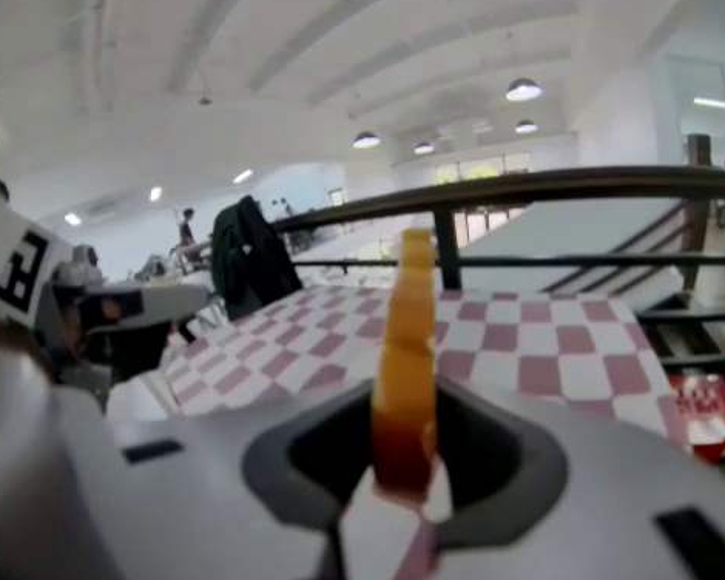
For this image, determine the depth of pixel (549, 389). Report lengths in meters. Approximately 0.241 meters.
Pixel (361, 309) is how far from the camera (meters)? Pixel (361, 309) sits about 0.624 meters away.
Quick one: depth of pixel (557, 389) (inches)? 9.3 inches, roughly.
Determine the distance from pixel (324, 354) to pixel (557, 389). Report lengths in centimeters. It's about 41.3 centimeters.
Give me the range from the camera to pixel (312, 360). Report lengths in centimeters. The camera is 47.1 centimeters from pixel (312, 360).
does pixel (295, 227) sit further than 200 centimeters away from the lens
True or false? False
